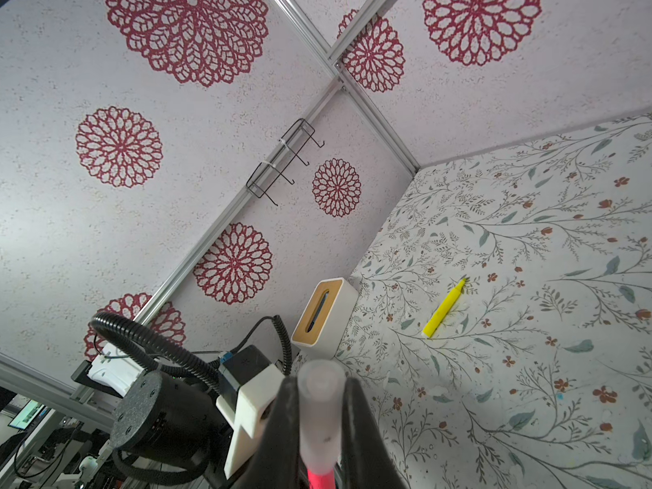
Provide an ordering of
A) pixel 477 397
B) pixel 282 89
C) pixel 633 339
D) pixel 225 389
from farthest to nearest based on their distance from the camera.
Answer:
pixel 282 89 → pixel 477 397 → pixel 633 339 → pixel 225 389

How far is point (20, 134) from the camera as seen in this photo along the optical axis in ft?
1.78

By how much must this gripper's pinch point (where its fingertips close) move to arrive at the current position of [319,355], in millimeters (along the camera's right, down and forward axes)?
(-12, 192, 543)

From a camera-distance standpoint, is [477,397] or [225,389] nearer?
[225,389]

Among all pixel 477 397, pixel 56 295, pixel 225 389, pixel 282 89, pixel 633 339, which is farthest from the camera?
pixel 282 89

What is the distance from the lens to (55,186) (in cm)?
57.4

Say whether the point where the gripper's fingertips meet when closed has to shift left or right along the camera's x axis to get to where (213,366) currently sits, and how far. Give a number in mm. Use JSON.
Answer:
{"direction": "left", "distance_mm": 87}

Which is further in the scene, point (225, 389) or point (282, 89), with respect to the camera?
point (282, 89)

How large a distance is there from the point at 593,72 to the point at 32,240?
1.12 metres

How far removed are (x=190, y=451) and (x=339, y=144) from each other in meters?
0.78

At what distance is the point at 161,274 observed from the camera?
673mm

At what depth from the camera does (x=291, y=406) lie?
0.248ft

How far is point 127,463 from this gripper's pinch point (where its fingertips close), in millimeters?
219

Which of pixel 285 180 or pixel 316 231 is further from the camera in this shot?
pixel 316 231

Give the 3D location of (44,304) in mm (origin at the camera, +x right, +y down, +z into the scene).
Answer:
(-608, 120, 583)

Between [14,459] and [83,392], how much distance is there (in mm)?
229

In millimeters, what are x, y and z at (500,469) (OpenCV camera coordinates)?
(194, 234, 313)

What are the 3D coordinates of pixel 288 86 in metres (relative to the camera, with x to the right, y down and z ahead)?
(-0.107, -0.422, 0.766)

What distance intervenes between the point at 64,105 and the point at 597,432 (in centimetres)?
98.6

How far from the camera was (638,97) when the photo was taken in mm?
460

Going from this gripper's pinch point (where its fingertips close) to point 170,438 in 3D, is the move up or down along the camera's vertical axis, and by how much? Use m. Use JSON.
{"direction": "down", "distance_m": 0.101}

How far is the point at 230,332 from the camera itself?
75.2cm

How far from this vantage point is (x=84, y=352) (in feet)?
2.03

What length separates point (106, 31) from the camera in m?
0.59

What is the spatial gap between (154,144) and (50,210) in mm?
247

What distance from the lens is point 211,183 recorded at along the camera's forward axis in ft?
2.30

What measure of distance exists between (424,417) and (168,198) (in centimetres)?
68.4
